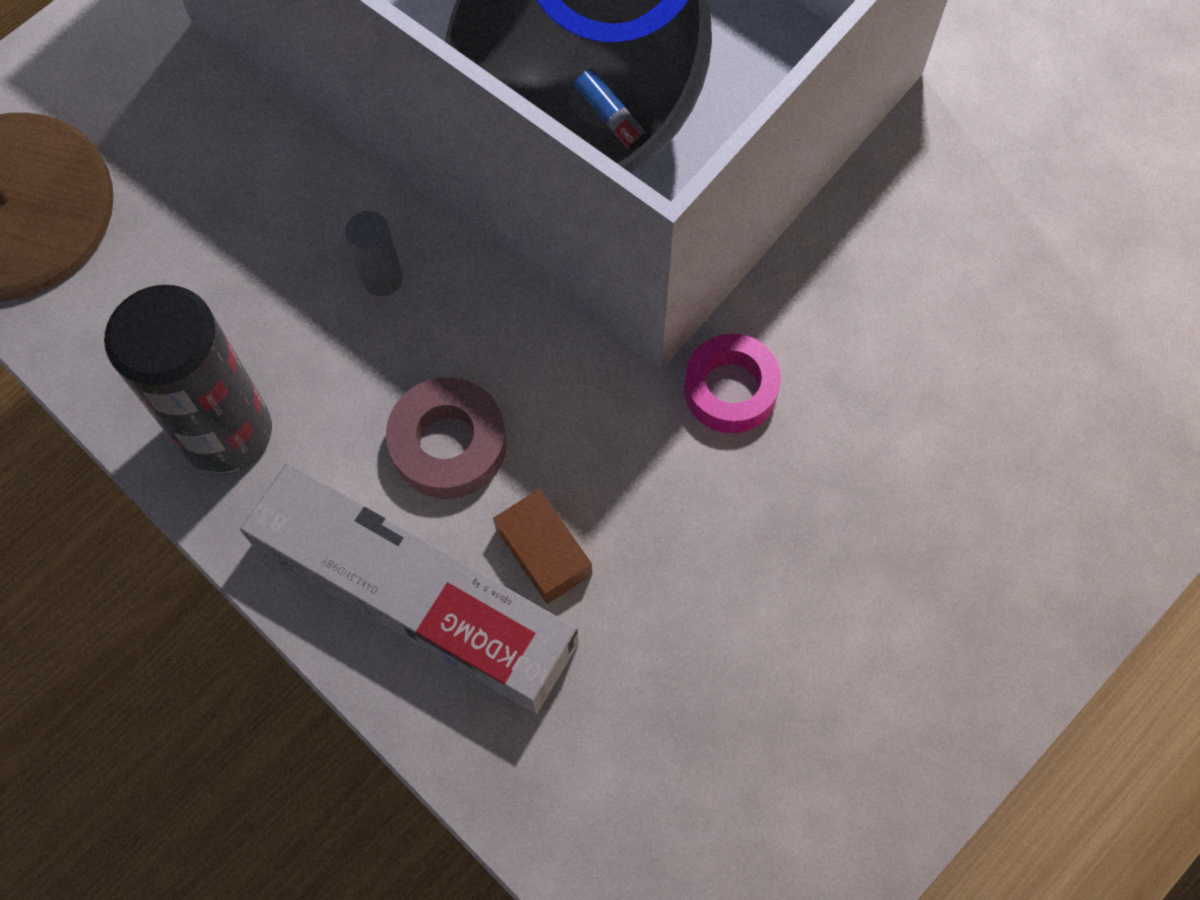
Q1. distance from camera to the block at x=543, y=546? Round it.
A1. ~77 cm

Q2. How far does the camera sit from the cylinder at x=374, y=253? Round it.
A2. ~80 cm

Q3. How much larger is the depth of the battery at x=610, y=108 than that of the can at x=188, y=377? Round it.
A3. ~14 cm

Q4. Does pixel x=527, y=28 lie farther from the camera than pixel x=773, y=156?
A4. Yes

